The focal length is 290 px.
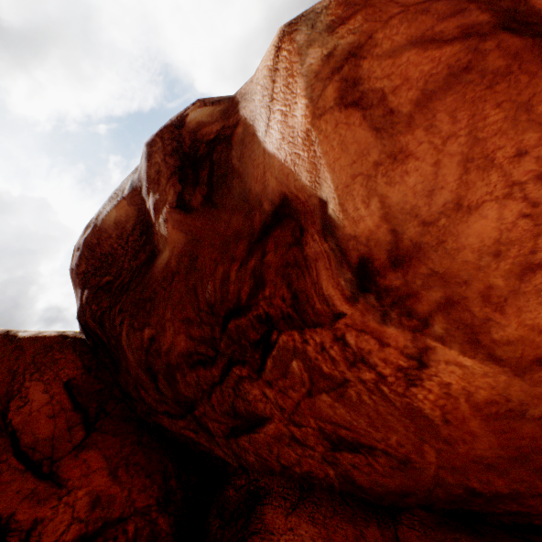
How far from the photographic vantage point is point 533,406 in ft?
13.6

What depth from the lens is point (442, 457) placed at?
5081 millimetres

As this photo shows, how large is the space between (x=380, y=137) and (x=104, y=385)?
1195cm

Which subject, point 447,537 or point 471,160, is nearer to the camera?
point 471,160

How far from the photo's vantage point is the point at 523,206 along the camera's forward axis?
3396 millimetres

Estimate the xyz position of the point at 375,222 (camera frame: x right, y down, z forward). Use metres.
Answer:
(1.49, -0.71, 4.22)

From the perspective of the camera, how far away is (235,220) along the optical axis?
22.5ft

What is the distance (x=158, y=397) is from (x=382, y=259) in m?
8.08

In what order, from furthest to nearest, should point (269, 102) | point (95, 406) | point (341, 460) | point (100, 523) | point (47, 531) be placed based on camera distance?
point (95, 406) > point (100, 523) > point (47, 531) > point (341, 460) > point (269, 102)

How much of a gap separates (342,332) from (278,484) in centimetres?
471

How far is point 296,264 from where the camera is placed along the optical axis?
569 cm

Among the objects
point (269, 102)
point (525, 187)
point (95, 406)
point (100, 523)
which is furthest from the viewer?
point (95, 406)

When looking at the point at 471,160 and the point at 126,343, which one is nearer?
the point at 471,160

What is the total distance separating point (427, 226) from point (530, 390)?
2.63 meters

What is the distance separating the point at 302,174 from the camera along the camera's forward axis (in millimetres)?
5019

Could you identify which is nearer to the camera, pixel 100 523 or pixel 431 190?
pixel 431 190

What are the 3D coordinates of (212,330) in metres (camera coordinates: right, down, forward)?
(-1.34, 1.34, 6.66)

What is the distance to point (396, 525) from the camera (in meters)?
6.19

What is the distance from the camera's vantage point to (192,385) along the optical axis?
763cm

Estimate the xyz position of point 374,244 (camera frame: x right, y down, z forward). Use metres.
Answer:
(1.51, -0.39, 4.30)

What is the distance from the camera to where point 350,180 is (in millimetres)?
4304

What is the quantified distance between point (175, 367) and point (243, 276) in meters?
3.70

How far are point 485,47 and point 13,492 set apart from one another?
12.6 meters
